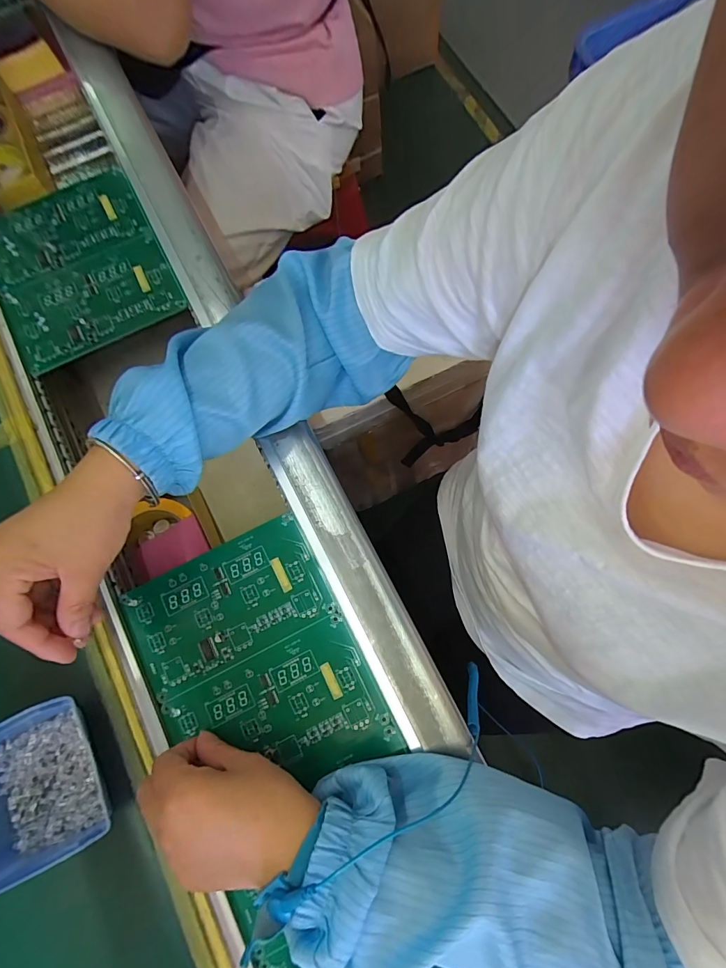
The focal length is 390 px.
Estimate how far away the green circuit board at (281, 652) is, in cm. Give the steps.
Endpoints: (196, 558), (311, 789)
True size ≈ 22.5 cm
Apparent size = √((311 - 196)² + (789 - 558)²) = 258 px
Distance = focal length · true size / apparent size = 390 · 22.5 / 258 = 34.0 cm
